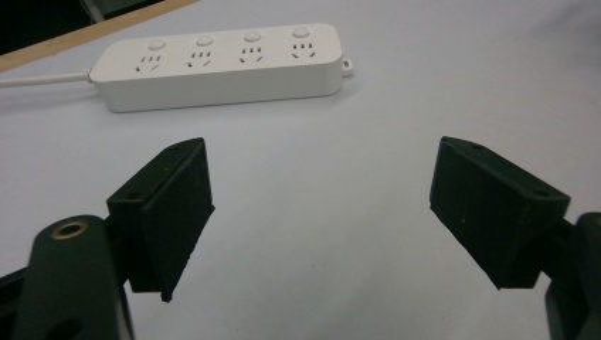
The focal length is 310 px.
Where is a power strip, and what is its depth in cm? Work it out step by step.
Pixel: (220, 67)
Endpoints: (88, 78), (342, 58)
Apparent span = sqrt((342 - 88)**2 + (78 - 58)**2) = 255 px
True span ~ 20.0 cm
Depth = focal length * true span / apparent span = 310 * 20.0 / 255 = 24.3 cm
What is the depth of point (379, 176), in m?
0.204
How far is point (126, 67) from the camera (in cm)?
24.8
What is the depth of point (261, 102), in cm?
26.1
